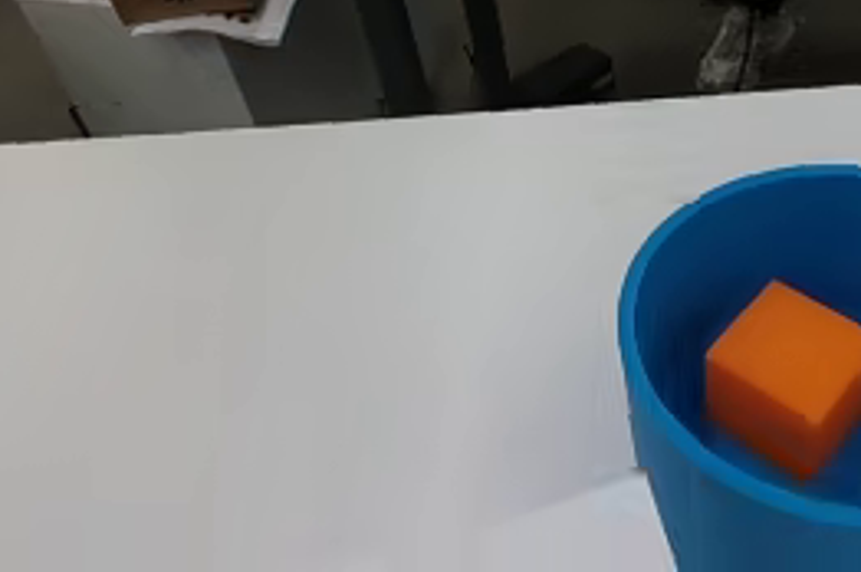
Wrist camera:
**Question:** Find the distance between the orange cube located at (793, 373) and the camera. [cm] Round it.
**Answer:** It's about 41 cm away.

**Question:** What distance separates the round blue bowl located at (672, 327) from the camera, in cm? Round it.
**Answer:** Around 44 cm.

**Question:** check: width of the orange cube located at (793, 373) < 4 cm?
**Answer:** no

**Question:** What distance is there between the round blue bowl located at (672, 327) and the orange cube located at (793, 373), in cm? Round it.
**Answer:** I get 5 cm.

